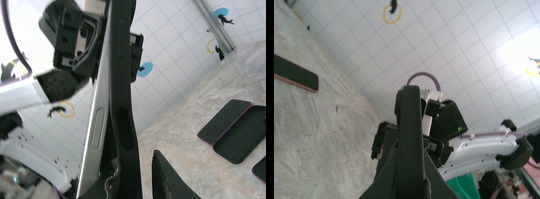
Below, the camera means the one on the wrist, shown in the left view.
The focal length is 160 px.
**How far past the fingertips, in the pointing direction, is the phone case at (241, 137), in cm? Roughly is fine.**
21

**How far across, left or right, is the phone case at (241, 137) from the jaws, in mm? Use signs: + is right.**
+226

